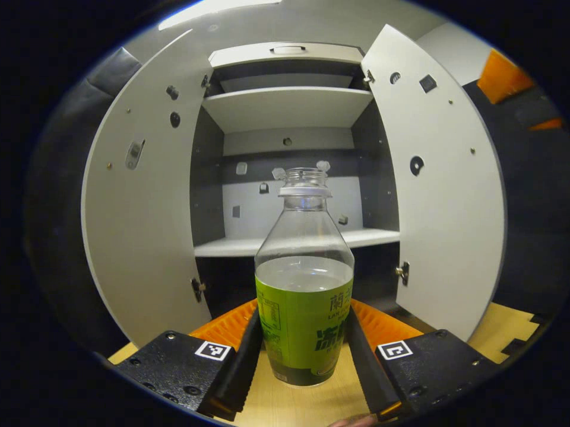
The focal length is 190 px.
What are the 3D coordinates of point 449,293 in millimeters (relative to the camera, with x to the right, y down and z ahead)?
(246, 141, 181)

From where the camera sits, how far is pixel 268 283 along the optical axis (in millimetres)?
92

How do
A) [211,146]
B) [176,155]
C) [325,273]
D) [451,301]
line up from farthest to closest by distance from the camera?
1. [211,146]
2. [176,155]
3. [451,301]
4. [325,273]

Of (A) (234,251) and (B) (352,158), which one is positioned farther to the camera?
(B) (352,158)

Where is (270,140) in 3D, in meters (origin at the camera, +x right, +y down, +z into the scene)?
(-0.057, -0.293, 0.631)

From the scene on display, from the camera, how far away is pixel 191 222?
376 mm

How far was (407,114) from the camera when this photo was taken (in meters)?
0.262

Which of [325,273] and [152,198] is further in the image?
[152,198]

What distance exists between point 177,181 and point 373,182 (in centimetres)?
50.3

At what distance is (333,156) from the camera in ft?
2.073

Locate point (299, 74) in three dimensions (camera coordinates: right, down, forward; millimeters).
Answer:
(32, -541, 481)

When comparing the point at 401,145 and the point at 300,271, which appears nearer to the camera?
the point at 300,271

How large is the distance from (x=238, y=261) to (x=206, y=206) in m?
0.220

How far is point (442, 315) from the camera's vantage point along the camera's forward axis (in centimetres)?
18.4

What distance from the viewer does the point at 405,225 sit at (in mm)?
329

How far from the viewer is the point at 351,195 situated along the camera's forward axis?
0.632m

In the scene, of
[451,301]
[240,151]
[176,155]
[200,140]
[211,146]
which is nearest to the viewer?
[451,301]

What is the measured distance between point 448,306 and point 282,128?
2.436ft

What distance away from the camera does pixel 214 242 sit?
48.6cm

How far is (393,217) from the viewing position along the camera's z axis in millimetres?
398

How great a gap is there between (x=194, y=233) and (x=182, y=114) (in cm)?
29.5

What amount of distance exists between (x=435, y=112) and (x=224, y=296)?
66.4 cm
